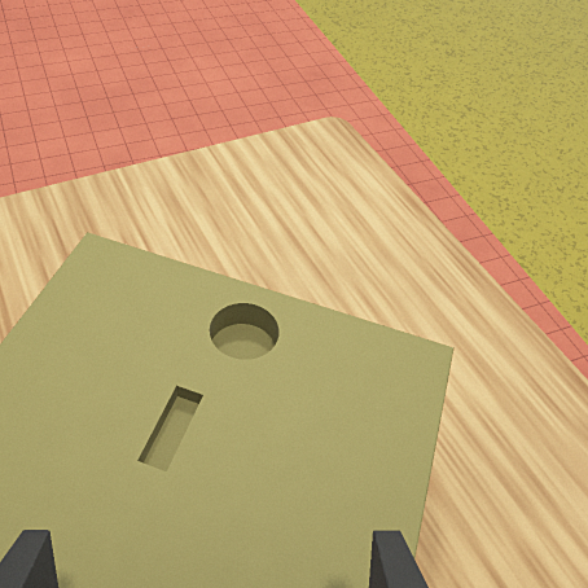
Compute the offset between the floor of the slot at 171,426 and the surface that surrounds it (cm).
0.7

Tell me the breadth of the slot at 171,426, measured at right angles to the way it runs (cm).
0.9

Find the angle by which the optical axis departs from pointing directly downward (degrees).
40

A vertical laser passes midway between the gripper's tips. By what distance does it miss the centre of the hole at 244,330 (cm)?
8.7

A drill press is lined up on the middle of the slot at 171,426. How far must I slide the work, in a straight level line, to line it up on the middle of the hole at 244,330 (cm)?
4.2

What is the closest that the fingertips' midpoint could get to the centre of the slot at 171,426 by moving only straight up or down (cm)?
5.2

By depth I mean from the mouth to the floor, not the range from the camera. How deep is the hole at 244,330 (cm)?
1.2

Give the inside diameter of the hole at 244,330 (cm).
2.4

